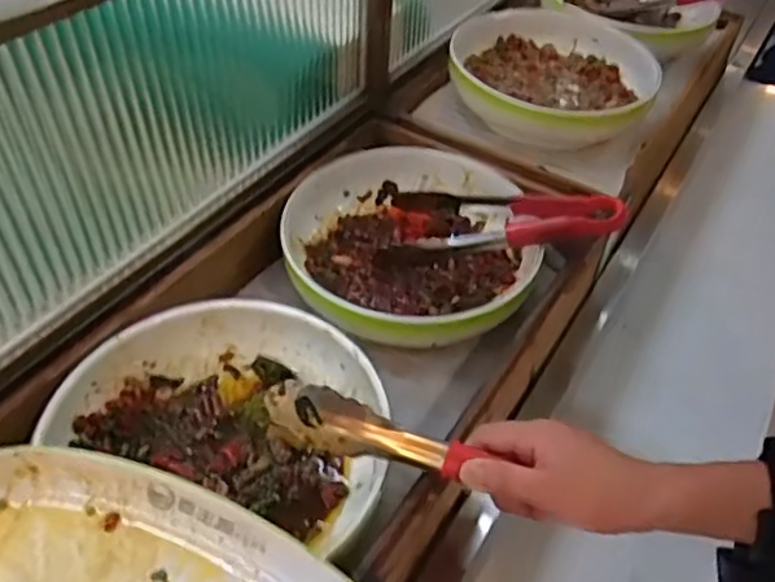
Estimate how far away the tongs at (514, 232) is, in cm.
72.3
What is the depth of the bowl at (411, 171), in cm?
71.5
